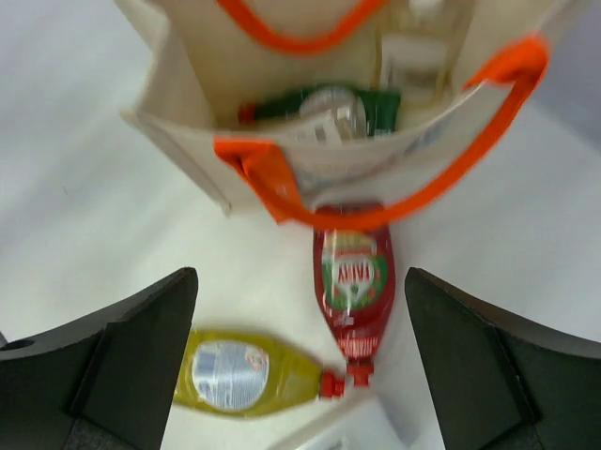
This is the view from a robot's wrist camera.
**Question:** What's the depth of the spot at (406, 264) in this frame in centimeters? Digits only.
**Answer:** 42.8

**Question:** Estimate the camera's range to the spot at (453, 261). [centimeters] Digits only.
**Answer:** 42.3

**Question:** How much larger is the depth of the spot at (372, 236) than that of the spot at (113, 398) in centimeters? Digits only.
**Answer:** 30.7

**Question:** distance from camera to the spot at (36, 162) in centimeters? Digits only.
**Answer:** 52.1

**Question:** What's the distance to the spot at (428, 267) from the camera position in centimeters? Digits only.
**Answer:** 42.5

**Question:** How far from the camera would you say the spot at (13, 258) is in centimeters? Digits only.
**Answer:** 50.1

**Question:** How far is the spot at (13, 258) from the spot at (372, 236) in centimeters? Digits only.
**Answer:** 48.6

